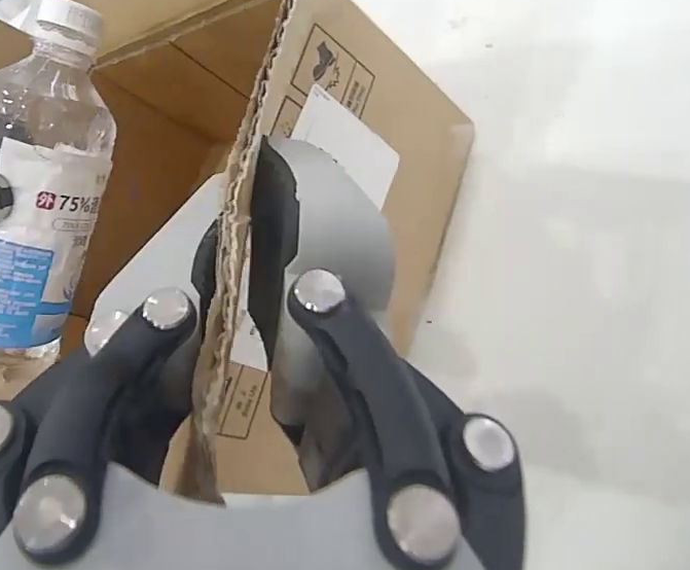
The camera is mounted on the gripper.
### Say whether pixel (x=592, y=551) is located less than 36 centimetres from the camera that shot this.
Yes

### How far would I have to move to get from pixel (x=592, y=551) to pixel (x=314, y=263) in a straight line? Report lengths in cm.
I get 22.1 centimetres.

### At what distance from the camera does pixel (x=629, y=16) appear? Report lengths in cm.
About 28.7 centimetres.

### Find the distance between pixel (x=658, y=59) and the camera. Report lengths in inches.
10.8 inches or so.

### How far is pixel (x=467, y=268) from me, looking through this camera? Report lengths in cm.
Estimated at 30.3 centimetres.

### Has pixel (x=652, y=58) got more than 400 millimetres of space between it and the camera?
No

